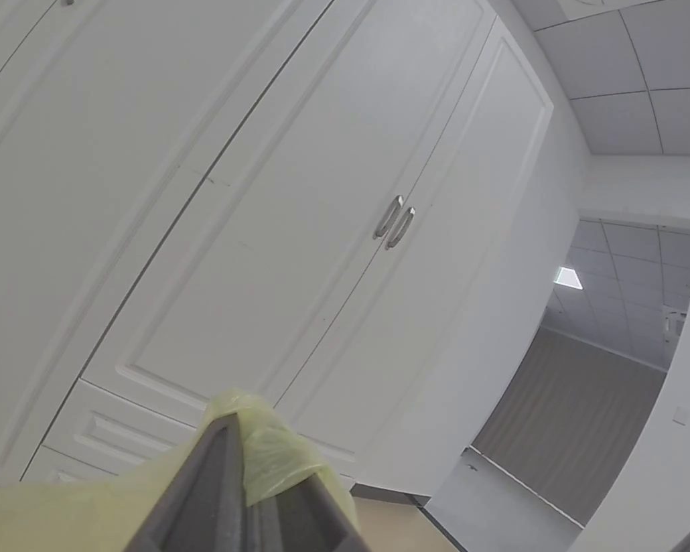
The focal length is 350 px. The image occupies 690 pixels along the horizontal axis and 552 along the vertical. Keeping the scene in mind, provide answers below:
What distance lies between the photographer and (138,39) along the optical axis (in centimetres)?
42.3

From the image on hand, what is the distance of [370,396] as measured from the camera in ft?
2.925

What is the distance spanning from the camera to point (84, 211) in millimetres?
446

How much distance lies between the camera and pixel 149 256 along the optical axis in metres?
0.523

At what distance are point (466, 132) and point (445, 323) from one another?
50.0 centimetres

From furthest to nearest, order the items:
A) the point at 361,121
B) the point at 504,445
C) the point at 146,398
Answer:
the point at 504,445 > the point at 361,121 > the point at 146,398

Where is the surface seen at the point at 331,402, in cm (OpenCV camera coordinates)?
(-2.2, 30.2, 82.8)

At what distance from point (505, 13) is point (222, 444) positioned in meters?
2.476

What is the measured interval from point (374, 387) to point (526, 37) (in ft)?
7.420

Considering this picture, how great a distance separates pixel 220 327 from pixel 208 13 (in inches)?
22.96

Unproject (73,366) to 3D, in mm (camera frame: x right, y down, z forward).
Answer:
(-469, 176, 488)

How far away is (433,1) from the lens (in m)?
0.732

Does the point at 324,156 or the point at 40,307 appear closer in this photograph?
the point at 40,307

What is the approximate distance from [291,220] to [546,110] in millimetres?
991

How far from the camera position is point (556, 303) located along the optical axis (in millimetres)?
5795

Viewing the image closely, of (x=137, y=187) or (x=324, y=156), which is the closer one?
(x=137, y=187)

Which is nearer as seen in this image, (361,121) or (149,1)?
(149,1)

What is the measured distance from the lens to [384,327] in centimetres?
85.4

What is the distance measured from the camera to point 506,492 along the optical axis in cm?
486.8

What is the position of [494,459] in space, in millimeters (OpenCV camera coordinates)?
(2904, 3372, 6158)

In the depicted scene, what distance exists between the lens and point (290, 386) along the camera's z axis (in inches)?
29.53

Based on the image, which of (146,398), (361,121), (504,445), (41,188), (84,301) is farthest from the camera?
(504,445)

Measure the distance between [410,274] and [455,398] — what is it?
1.544 metres
